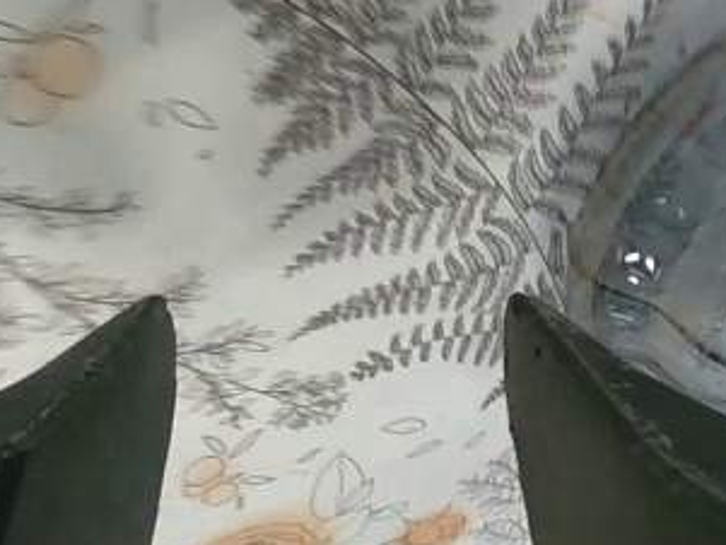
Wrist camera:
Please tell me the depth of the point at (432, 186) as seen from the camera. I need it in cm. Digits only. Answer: 18.1
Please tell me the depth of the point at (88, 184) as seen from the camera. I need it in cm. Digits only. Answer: 14.9
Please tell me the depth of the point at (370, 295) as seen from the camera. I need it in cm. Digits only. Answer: 19.4
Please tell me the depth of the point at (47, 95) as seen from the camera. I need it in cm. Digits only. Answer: 13.5
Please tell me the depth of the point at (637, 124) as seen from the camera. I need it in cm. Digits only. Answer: 18.9
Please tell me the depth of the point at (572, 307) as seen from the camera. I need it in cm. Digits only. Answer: 21.2
